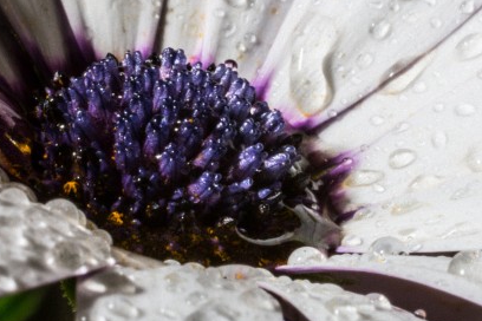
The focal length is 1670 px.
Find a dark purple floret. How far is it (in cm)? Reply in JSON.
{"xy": [164, 146], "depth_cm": 9.7}
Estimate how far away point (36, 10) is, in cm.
9.6
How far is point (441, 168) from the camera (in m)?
0.092
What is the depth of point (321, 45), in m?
0.098
